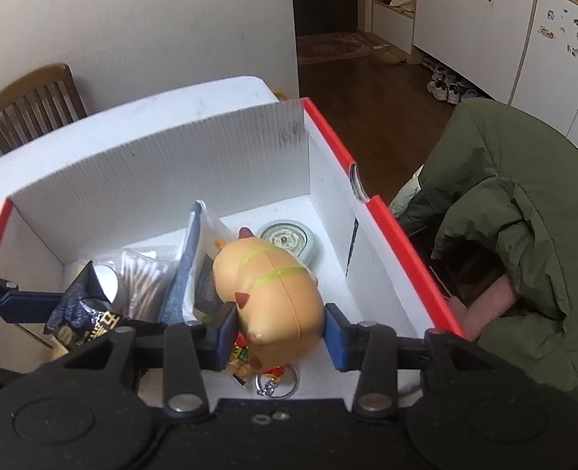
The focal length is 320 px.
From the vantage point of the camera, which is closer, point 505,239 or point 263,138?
point 263,138

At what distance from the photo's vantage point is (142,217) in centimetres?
27.0

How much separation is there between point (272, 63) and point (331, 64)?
4.092 ft

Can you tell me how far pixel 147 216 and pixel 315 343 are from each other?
20.8 cm

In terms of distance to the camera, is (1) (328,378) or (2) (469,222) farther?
(2) (469,222)

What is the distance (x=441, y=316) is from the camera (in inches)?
4.87

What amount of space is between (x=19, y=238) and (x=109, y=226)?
0.296 feet

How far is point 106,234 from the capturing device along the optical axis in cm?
26.9

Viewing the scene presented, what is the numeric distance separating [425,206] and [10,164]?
30.55 inches

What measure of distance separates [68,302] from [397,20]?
2.759 meters

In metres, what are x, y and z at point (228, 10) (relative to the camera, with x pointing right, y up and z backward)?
(-0.211, 0.802, -0.932)

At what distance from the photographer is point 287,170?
281 mm

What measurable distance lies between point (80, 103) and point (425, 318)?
1.220 metres

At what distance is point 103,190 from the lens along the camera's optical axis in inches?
9.25

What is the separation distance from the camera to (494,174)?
0.383 metres

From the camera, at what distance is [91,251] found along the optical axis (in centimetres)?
27.8

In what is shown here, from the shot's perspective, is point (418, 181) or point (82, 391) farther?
point (418, 181)

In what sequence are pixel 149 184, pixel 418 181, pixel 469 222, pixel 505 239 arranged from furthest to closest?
pixel 418 181, pixel 469 222, pixel 505 239, pixel 149 184

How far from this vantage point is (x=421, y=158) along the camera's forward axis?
146.9 centimetres

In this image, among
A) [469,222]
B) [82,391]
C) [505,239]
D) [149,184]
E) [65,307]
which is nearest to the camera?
[82,391]

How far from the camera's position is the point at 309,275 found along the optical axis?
139 millimetres

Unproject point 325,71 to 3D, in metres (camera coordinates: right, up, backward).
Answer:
(0.270, 1.176, -2.102)

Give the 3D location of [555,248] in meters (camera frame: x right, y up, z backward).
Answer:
(0.315, -0.016, -0.284)
